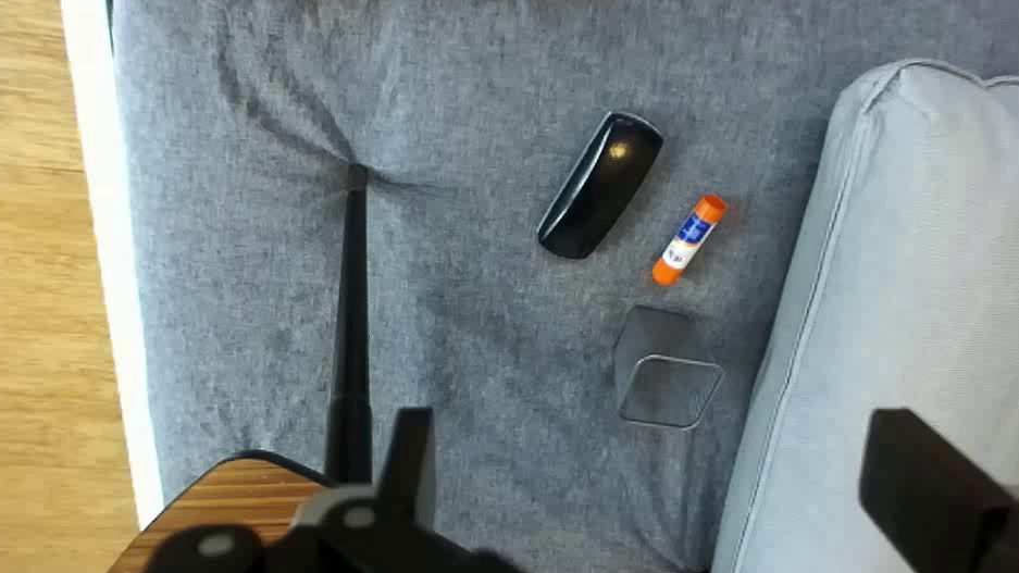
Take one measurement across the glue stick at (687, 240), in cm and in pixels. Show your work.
True size: about 10.7 cm
Edges: (658, 283), (719, 197)
Apparent size = sqrt((719 - 658)^2 + (283 - 197)^2) = 105 px
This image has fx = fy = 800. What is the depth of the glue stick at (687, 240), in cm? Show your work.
Depth = focal length * true size / apparent size = 800 * 10.7 / 105 = 81.5 cm
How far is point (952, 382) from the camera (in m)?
0.73
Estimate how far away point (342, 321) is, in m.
0.61
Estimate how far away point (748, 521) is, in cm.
88.7
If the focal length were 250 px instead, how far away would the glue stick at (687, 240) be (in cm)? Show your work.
Depth = focal length * true size / apparent size = 250 * 10.7 / 105 = 25.5 cm
